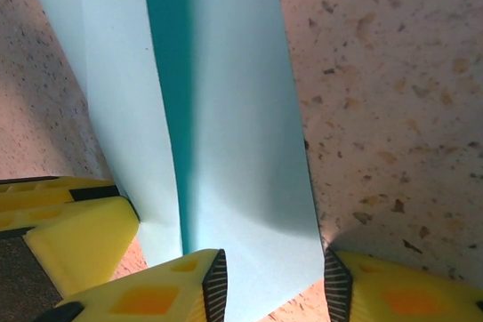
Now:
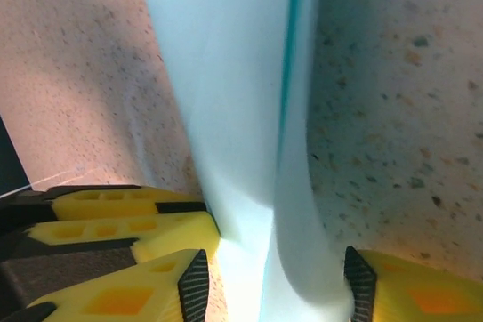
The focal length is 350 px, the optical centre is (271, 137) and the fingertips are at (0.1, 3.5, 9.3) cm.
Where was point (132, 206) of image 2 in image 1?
[41, 196]
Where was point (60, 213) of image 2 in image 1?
out of view
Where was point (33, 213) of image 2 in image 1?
out of view
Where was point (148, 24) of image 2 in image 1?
[39, 2]
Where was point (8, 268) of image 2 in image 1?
out of view
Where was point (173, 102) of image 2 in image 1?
[79, 84]
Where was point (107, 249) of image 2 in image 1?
out of view
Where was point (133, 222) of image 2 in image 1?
[36, 211]
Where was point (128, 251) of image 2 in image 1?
[21, 240]
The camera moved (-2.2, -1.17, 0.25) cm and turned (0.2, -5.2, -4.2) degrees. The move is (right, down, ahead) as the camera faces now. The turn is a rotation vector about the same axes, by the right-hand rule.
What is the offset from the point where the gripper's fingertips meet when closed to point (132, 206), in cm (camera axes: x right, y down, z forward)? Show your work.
Match in image 1: (41, 196)
Lens distortion: small
Without the rotation = (41, 196) rotated by (-0.2, 5.2, 4.2) degrees = (80, 179)
Disparity in x = 80 − 132 = -52 px
Pixels from centre = 80 − 271 = -191 px
Depth = (focal length × move right − pixels from centre × move ahead) / disparity = (350 × (-2.2) − (-191) × 0.25) / (-52) = (-770 − (-47.75)) / (-52) = -722.25 / (-52) = 13.9 cm
Right of the camera = (x − centre x) × depth / focal length = (132 − 271) × 13.9 / 350 = -5.5 cm
Down from the camera = (y − centre y) × depth / focal length = (206 − 137) × 13.9 / 350 = 2.7 cm
Offset = (right, down, depth) − fingertips = (-5.5, 2.7, 13.9) − (0.1, 3.5, 9.3) = (-5.6, -0.8, 4.6) cm
Between the fingers? no
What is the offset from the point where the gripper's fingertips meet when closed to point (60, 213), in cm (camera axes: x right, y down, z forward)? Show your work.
Match in image 1: out of view, so can't triangulate
Estimated depth ≈ 13.9 cm
Right of the camera = (x − centre x) × depth / focal length = (60 − 271) × 13.9 / 350 = -8.4 cm
Down from the camera = (y − centre y) × depth / focal length = (213 − 137) × 13.9 / 350 = 3.0 cm
Offset = (right, down, depth) − fingertips = (-8.4, 3.0, 13.9) − (0.1, 3.5, 9.3) = (-8.5, -0.5, 4.6) cm
Between the fingers? no
